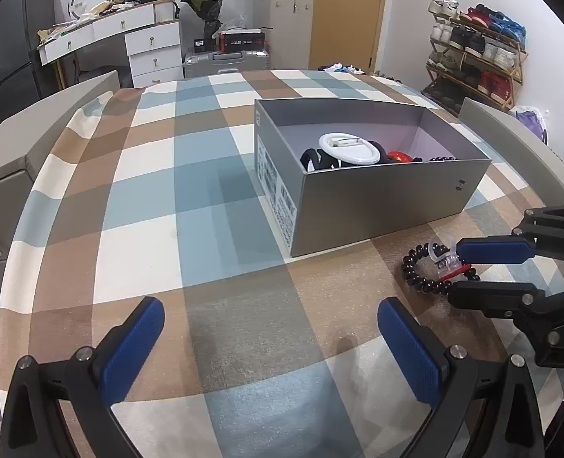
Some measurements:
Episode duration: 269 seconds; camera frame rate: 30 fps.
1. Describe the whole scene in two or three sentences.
A surface covered with a blue, brown and white checked cloth holds an open grey box with small objects inside, and a black beaded loop lies beside it near a second gripper on the right. Black gripper fingers with blue pads reach in from the bottom of the view. Behind are a white set of drawers, a grey case and a rack of shoes.
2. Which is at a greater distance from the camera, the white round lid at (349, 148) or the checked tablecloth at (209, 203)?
The checked tablecloth.
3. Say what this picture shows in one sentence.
A grey open box holding a few small items sits on a checked tablecloth, with black and blue gripper fingers in the foreground.
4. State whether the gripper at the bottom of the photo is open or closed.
It is open.
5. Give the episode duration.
The episode duration is 269 seconds.
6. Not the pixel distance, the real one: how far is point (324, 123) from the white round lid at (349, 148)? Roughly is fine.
That's roughly 56 mm.
